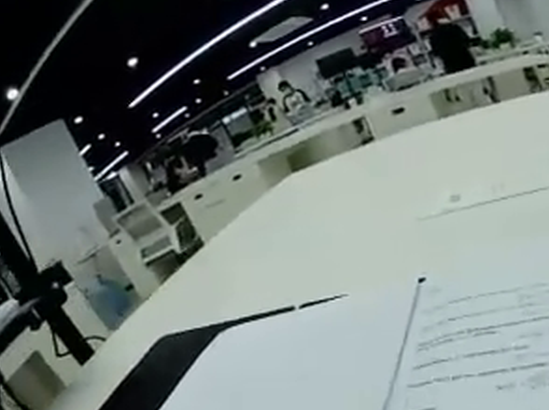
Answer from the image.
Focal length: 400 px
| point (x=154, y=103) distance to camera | 589 cm. |
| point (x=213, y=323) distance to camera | 36 cm. |
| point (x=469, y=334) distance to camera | 16 cm. |
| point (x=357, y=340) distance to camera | 21 cm. |
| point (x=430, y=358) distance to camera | 16 cm. |
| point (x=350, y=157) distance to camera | 88 cm. |
